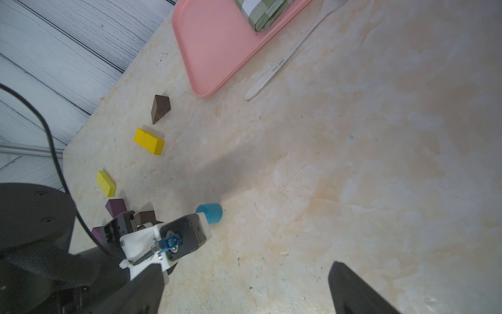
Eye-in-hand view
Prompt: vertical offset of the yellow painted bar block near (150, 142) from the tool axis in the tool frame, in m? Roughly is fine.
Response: Move 0.03m down.

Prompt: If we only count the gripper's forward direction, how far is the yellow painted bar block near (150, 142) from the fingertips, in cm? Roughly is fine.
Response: 28cm or so.

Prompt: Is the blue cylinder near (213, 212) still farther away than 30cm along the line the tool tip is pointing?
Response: no

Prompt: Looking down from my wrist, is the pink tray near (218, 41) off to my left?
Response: yes

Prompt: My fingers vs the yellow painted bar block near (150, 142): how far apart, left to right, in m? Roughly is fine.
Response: I'd say 0.20m left.

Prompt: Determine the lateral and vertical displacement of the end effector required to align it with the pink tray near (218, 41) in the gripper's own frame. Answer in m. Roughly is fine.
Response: It's 0.05m left and 0.13m up in the gripper's frame.

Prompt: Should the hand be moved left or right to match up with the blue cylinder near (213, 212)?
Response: Left, I think.

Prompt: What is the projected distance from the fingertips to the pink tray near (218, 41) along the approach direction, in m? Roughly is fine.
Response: The pink tray near (218, 41) is 0.29m ahead.

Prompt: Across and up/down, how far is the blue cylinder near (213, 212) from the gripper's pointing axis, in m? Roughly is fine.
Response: The gripper should go 0.05m left and 0.08m down.

